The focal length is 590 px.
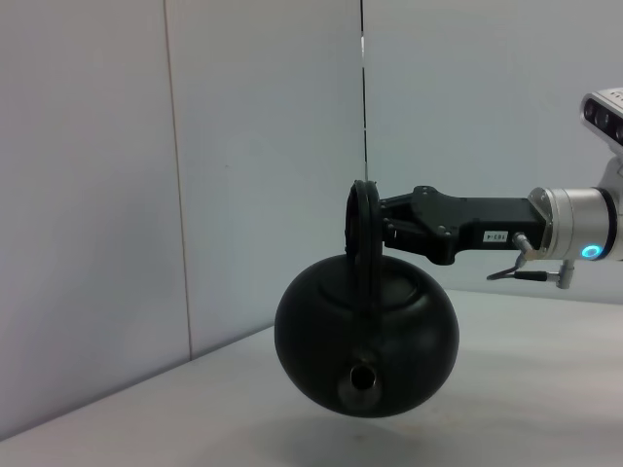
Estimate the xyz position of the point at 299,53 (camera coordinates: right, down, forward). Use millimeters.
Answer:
(-7, -248, 807)

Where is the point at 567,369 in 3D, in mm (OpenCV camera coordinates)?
(249, 127, 568)

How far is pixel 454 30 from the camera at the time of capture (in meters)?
0.860

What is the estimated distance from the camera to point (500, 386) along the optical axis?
537mm

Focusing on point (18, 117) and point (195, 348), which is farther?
point (195, 348)

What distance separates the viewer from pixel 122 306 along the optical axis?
1.944ft

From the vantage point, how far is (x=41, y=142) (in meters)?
0.517

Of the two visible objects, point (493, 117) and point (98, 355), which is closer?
point (98, 355)

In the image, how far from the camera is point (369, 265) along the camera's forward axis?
0.373 m

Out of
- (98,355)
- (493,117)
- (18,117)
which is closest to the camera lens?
(18,117)

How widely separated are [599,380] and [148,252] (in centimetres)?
44.7

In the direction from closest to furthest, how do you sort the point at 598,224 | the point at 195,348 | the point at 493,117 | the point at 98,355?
the point at 598,224 < the point at 98,355 < the point at 195,348 < the point at 493,117

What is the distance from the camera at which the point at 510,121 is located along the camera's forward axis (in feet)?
2.744

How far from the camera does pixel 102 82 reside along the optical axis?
562 mm

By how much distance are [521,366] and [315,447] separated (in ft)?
0.818

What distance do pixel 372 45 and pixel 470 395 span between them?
0.602m

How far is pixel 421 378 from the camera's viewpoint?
368 mm

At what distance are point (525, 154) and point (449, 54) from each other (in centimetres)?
18.2

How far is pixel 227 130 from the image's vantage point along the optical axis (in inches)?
27.56

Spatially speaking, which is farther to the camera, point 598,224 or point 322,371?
point 598,224

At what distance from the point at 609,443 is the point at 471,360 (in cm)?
19.2

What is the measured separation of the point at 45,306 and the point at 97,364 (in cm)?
8.2

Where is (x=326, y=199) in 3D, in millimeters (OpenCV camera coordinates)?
(32, -53, 875)
